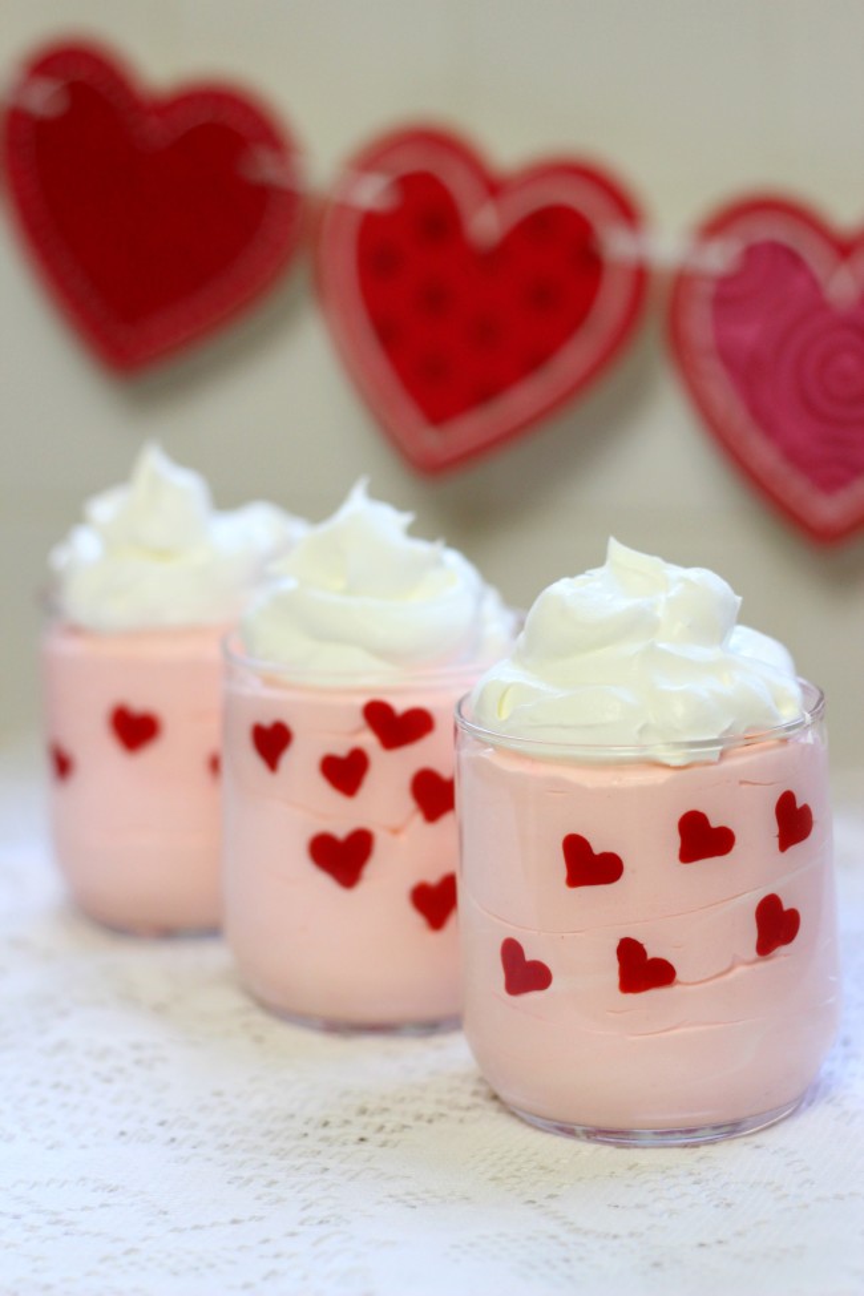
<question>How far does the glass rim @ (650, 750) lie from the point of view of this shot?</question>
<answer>about 0.477 m</answer>
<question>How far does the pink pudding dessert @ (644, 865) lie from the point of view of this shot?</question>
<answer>about 0.479 m</answer>
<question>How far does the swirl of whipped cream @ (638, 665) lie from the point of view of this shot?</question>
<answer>about 0.484 m</answer>
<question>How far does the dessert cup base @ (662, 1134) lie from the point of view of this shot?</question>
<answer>about 0.497 m</answer>
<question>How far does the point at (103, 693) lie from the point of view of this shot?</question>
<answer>about 0.625 m</answer>
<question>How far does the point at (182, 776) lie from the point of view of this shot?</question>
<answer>about 0.628 m</answer>
